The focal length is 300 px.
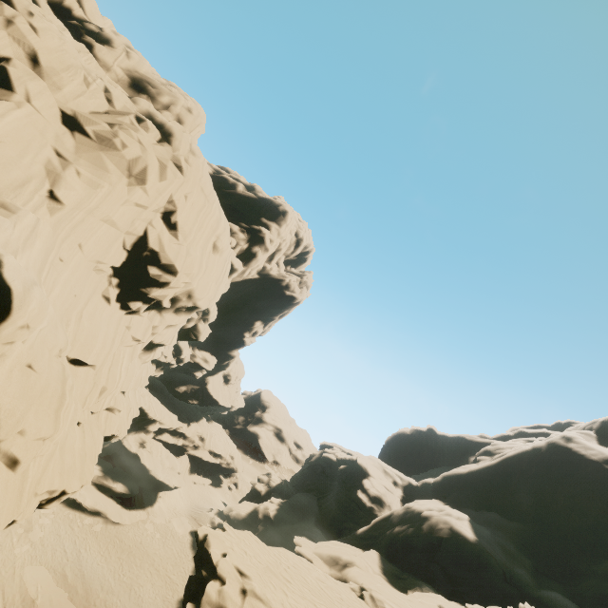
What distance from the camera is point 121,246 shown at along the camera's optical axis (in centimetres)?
1681

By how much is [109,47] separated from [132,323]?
79.2 feet

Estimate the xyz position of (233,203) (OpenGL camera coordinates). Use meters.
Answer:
(-9.48, 13.42, -40.72)

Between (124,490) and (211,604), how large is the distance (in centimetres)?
3184

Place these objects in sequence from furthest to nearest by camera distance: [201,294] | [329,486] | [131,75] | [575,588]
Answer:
[329,486] > [575,588] > [131,75] > [201,294]

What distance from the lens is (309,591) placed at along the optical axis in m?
14.8

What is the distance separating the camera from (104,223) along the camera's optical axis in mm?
14828

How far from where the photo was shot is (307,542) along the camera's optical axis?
3094cm

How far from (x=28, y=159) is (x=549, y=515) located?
173 feet

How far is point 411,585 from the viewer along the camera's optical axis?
84.4 feet

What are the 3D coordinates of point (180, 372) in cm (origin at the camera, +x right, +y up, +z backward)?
(-2135, -1195, -5275)

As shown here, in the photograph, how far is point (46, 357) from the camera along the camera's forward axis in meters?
9.46

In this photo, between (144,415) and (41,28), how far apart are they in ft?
126

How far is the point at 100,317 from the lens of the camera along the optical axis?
1609cm

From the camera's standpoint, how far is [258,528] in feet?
122

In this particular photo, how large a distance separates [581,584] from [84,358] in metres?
44.9

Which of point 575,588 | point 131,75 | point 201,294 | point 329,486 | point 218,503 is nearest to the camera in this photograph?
point 201,294

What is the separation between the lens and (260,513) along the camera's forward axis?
3947 centimetres

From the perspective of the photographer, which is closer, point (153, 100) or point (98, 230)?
point (98, 230)

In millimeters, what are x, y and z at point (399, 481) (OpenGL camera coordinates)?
(14143, -26245, -45031)

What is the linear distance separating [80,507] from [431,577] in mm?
35415

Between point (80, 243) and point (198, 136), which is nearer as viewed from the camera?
point (80, 243)

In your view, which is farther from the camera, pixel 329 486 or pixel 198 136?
pixel 329 486
